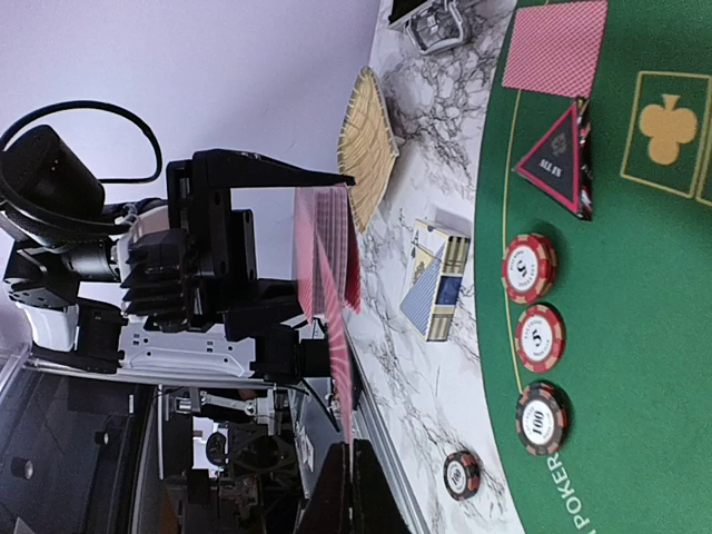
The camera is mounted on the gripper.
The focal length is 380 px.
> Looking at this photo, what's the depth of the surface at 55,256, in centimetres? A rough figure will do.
22 cm
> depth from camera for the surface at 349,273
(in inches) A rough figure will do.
7 in
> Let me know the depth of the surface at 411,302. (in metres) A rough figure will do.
0.34 m
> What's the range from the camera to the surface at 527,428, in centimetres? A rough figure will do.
19 cm
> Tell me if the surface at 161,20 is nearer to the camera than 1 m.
yep
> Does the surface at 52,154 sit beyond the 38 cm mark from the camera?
nope
